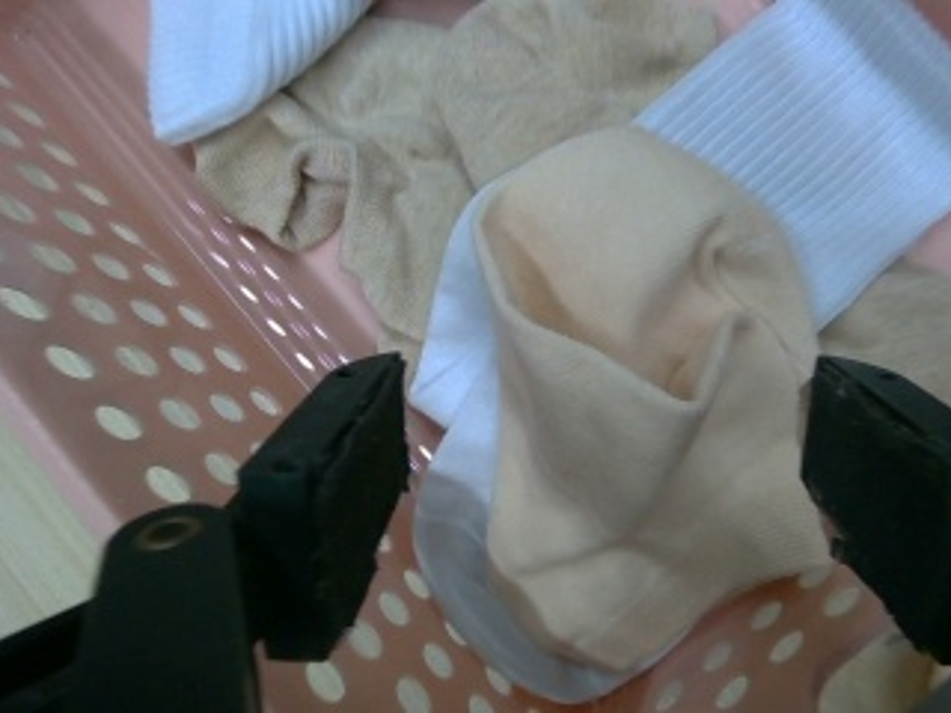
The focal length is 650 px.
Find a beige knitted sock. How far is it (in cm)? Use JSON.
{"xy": [658, 512], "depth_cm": 14.1}
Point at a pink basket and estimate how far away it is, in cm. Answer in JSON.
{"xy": [144, 331], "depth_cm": 14.6}
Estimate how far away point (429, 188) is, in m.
0.173
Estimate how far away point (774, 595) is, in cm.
15.4
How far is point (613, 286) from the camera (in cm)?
13.2
